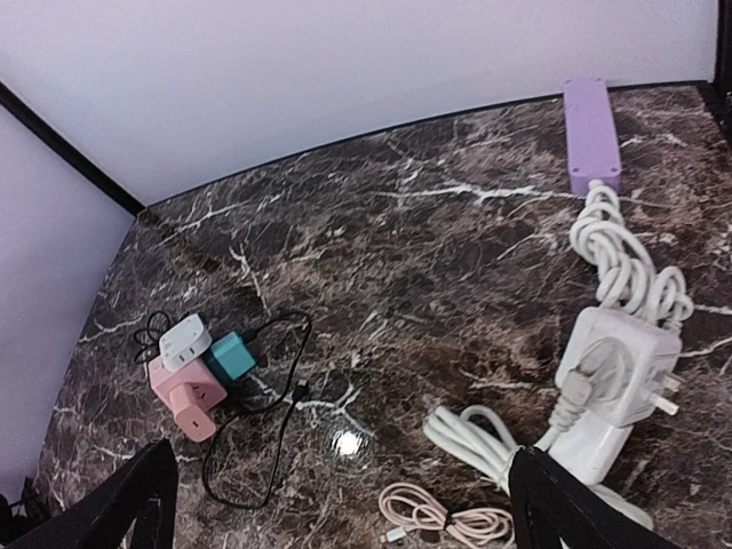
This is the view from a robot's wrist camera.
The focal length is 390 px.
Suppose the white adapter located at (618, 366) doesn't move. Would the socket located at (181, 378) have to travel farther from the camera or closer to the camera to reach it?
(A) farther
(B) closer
(B) closer
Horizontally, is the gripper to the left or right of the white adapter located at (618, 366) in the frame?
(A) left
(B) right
(A) left
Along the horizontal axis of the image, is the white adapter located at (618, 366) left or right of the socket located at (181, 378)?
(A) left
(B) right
(B) right
